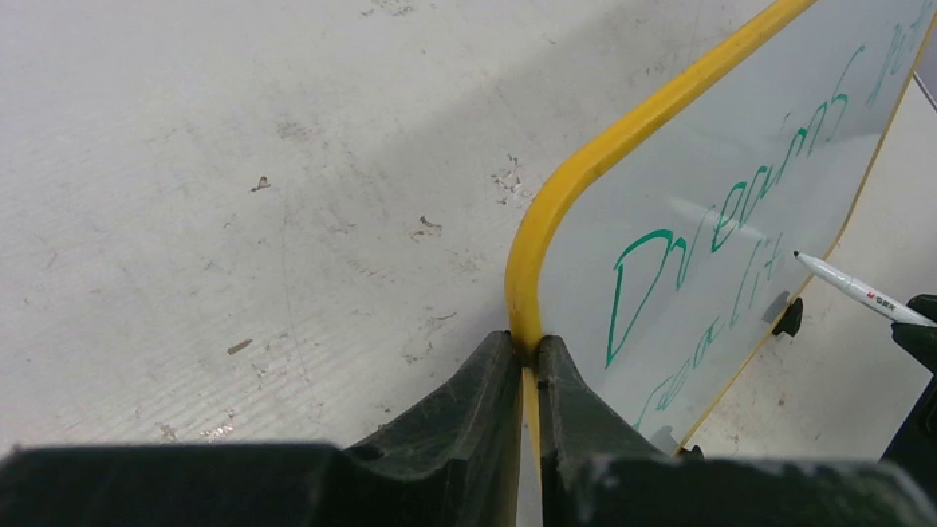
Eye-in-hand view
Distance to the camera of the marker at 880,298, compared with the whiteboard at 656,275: farther.
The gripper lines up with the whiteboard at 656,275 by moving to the right.
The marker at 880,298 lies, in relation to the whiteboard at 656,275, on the right side of it in the image.
